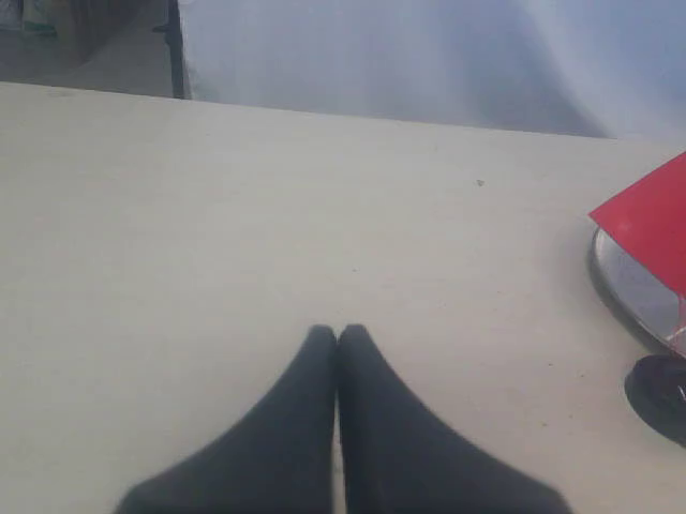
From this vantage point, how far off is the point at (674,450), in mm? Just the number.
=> 316
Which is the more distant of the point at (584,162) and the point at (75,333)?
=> point at (584,162)
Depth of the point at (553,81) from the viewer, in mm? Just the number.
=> 773
